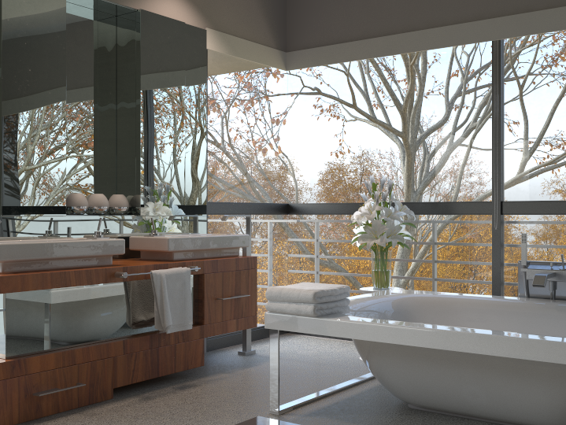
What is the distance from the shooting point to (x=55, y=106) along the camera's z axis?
13.3 feet

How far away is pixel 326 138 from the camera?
320 inches

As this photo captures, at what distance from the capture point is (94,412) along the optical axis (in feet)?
11.6

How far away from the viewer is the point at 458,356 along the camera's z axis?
3098mm

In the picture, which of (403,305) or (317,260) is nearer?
(403,305)

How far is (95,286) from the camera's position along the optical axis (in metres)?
3.78

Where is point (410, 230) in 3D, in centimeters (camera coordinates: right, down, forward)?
(330, 48, 1793)

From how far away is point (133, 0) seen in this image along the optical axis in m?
4.53

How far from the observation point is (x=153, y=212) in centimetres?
462

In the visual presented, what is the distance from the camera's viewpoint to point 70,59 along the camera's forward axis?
4.41 metres

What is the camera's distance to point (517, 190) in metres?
6.31

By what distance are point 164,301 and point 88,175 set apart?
1.08 m

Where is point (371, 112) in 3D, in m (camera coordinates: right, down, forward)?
(2.54, -2.87, 20.01)

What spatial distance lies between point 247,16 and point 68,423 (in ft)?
10.9

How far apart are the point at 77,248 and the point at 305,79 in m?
5.36

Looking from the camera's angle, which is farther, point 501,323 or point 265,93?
point 265,93

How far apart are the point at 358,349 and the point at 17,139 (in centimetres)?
215

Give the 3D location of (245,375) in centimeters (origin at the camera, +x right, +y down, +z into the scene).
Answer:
(-23, 100, 431)

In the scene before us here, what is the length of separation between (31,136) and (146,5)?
1254 mm

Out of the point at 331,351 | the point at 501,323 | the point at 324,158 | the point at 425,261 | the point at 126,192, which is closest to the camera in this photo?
the point at 501,323

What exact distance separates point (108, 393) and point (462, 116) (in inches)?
178

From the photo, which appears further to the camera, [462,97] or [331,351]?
[462,97]

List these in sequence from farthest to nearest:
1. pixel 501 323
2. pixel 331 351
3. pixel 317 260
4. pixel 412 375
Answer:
pixel 317 260
pixel 331 351
pixel 501 323
pixel 412 375
